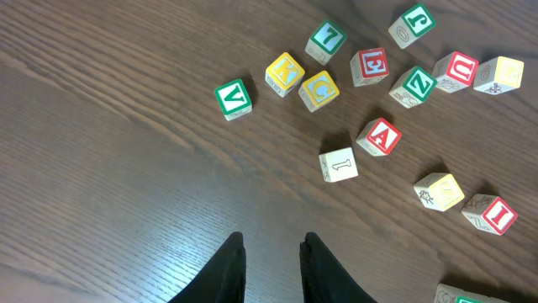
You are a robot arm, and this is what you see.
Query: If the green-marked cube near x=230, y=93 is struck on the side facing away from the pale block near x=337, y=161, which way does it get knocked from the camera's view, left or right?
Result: Right
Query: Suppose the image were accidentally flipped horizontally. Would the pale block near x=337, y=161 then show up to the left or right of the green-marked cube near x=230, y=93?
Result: Left
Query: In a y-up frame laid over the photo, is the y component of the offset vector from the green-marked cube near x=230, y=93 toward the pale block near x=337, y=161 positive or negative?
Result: Negative
